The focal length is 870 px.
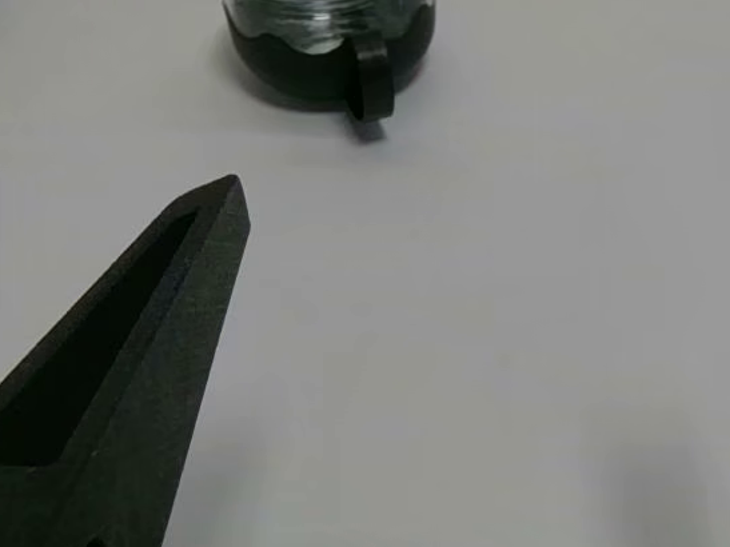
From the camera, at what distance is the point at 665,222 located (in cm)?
26.4

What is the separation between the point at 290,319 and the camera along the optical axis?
250 mm

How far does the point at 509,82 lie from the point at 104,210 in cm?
15.1

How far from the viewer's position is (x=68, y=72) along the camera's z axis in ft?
1.15

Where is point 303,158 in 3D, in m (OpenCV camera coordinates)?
(-0.020, -0.040, 0.301)

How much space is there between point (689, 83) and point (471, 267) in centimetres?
13.0

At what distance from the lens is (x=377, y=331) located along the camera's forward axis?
24.4 cm

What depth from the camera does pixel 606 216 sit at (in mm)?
268

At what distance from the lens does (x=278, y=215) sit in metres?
0.28

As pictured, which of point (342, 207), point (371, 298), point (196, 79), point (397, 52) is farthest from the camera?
point (196, 79)

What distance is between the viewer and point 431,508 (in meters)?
0.20

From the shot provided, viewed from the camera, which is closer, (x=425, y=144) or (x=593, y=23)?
(x=425, y=144)

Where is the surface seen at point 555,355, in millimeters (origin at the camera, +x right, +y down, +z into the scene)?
(52, 22, 232)

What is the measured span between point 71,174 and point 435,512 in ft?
0.58

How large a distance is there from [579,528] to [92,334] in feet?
0.45

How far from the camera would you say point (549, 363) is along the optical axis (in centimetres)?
23.0

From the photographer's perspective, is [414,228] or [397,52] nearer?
[414,228]

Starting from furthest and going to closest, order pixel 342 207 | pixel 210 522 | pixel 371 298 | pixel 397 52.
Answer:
1. pixel 397 52
2. pixel 342 207
3. pixel 371 298
4. pixel 210 522

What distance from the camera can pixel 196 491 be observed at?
0.705 feet

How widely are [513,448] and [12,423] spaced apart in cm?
14.8

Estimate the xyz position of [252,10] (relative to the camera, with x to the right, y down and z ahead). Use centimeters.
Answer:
(-3.6, -8.8, 29.6)

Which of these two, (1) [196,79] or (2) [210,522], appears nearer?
(2) [210,522]

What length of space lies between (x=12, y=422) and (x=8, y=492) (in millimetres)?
10
